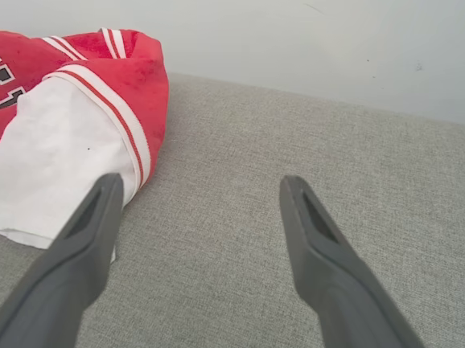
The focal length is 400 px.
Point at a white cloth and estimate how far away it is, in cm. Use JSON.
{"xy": [63, 146], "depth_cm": 26.1}
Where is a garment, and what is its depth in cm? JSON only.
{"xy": [55, 96], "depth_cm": 27.0}
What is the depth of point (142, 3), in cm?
59.8
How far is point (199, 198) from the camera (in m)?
0.284
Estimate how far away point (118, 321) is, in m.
0.221
